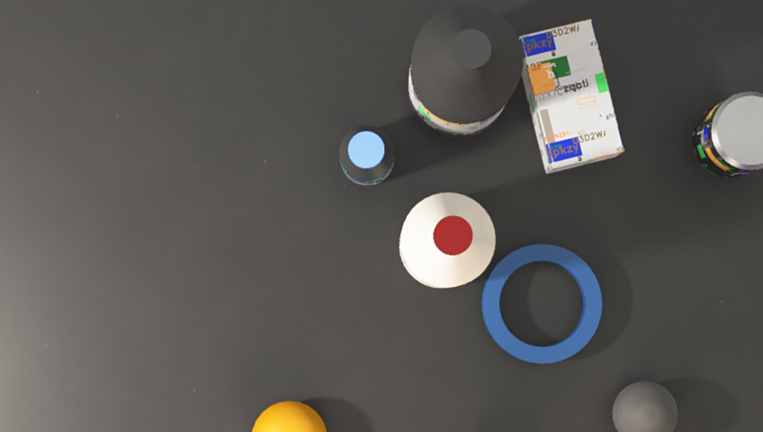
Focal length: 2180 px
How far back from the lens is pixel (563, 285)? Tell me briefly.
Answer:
Pixel (563, 285) is at a depth of 1.94 m.
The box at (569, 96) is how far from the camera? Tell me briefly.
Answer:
Relative to the camera, the box at (569, 96) sits at a depth of 1.87 m.
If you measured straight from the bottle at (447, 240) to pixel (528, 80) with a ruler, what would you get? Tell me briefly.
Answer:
The 3D distance between the bottle at (447, 240) and pixel (528, 80) comes to 0.29 m.
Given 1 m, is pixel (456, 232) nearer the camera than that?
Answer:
no
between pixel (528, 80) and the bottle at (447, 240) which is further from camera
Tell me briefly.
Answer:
Ranking pixel (528, 80) and the bottle at (447, 240) by depth, the farther comes out as pixel (528, 80).
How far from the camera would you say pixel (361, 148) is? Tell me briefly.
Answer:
From the lens, pixel (361, 148) is about 1.81 m away.
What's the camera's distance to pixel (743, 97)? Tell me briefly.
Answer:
Pixel (743, 97) has a depth from the camera of 1.83 m.
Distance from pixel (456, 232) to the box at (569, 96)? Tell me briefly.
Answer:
The Euclidean distance from the box at (569, 96) to pixel (456, 232) measures 0.28 m.
